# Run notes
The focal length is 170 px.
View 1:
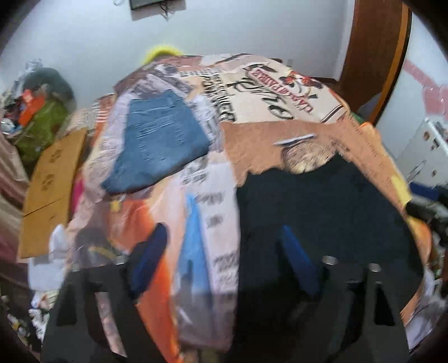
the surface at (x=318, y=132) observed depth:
36.1 cm
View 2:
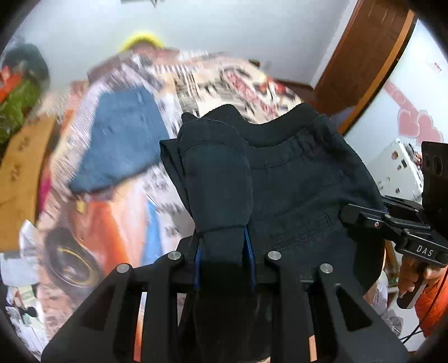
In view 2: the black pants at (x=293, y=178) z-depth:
16.0 cm
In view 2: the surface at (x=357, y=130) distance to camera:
105.5 cm
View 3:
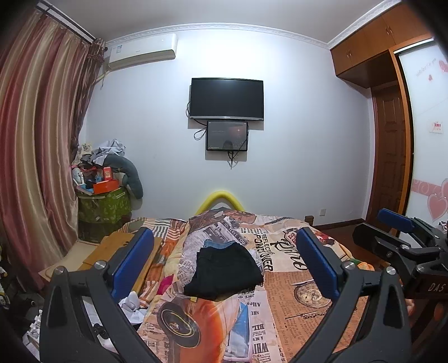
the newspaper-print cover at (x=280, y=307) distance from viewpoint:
35.9 cm
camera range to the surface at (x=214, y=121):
159.0 cm
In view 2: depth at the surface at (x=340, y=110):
160.5 cm
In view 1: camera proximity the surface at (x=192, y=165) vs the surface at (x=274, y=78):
the surface at (x=192, y=165)
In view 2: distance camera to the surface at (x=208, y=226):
9.6 cm
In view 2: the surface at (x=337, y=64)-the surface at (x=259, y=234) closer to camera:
the surface at (x=259, y=234)
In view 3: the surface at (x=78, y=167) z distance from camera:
133.0 cm
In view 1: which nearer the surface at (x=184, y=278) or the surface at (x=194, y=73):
the surface at (x=184, y=278)
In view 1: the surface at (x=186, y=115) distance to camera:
40.4 cm
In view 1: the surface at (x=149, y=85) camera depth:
50.8 cm
